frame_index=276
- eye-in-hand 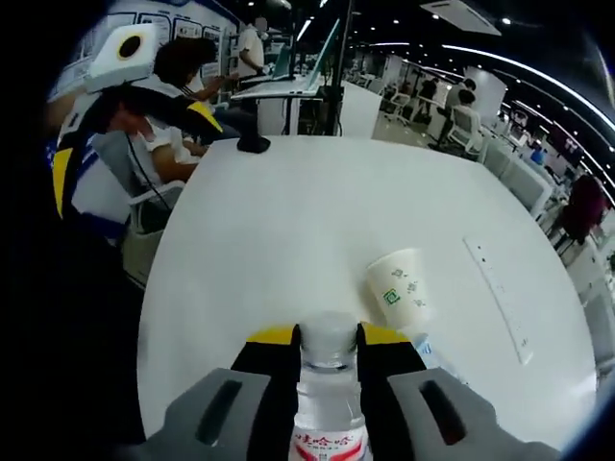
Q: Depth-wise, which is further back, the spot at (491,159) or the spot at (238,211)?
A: the spot at (491,159)
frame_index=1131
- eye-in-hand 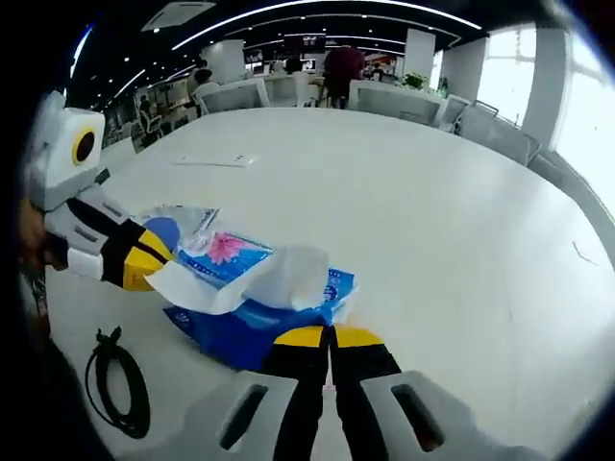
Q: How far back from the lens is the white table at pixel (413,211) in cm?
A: 28.4 centimetres
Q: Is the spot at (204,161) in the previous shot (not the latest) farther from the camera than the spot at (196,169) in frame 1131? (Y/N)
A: Y
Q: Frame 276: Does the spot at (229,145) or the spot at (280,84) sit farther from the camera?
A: the spot at (280,84)
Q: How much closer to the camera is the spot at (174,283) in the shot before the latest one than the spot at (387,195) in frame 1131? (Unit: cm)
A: 8.2 centimetres
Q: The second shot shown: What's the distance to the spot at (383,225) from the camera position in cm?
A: 26.2 centimetres
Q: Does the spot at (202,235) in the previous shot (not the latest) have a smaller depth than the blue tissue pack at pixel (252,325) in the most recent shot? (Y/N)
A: N
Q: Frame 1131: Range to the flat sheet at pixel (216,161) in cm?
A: 40.1 centimetres
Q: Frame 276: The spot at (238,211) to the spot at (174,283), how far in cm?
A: 16.9 centimetres
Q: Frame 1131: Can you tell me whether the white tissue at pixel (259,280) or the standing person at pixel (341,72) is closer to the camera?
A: the white tissue
